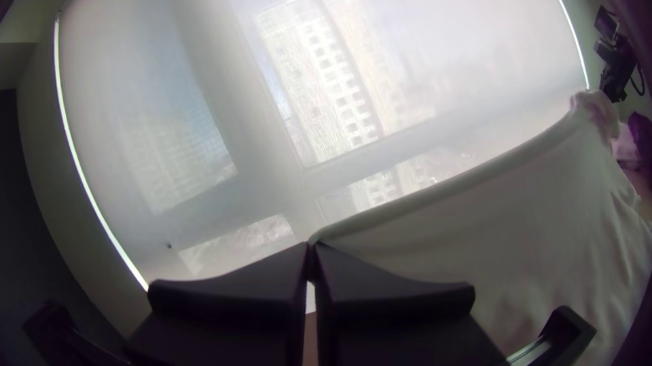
Prompt: Camera distance of the spot at pixel x=363, y=22?
[a] 19.8 centimetres
[b] 69.2 centimetres
[c] 37.1 centimetres
[d] 10.6 centimetres
Response: c

Prompt: How far are the spot at pixel x=401, y=139 and the spot at pixel x=398, y=32 from each other?
[a] 22.8 centimetres
[b] 38.2 centimetres
Response: a

Prompt: From where this photo was taken, how far away is the spot at pixel x=401, y=139?
[a] 43.8 centimetres
[b] 20.4 centimetres
[c] 9.5 centimetres
[d] 94.2 centimetres
Response: a

Prompt: For this image, determine the depth of the spot at pixel x=269, y=269.
[a] 6.6 centimetres
[b] 3.1 centimetres
Response: a

Prompt: By what amount is the spot at pixel x=186, y=171 deeper than the spot at pixel x=398, y=32?
[a] 8.9 centimetres
[b] 3.8 centimetres
[c] 2.5 centimetres
[d] 5.8 centimetres
Response: a

